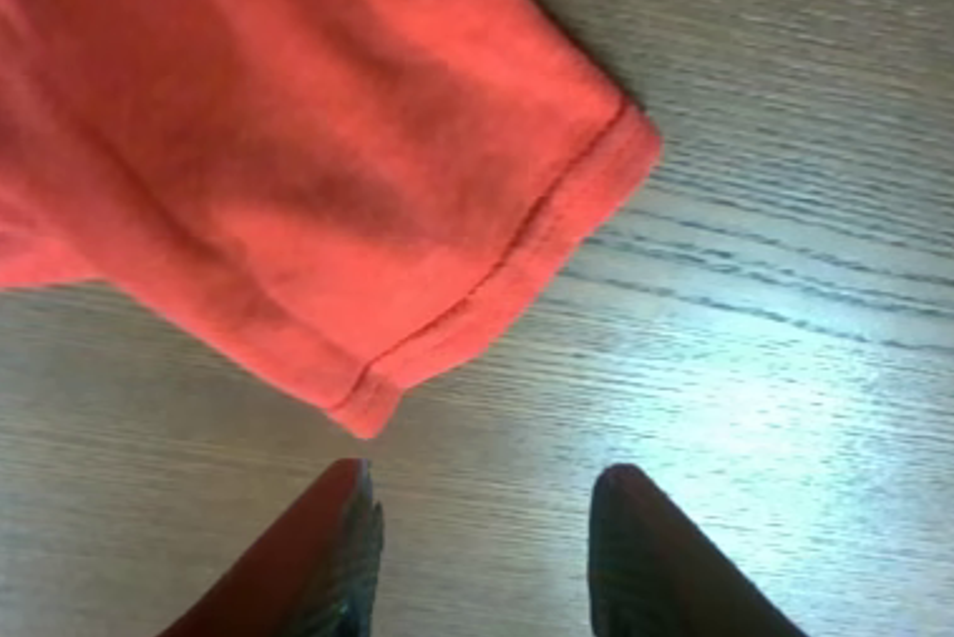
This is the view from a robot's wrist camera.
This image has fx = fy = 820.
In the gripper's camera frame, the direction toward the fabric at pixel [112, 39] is up.
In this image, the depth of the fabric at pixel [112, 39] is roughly 17 centimeters.
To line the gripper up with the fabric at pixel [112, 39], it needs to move 8 centimeters to the left.
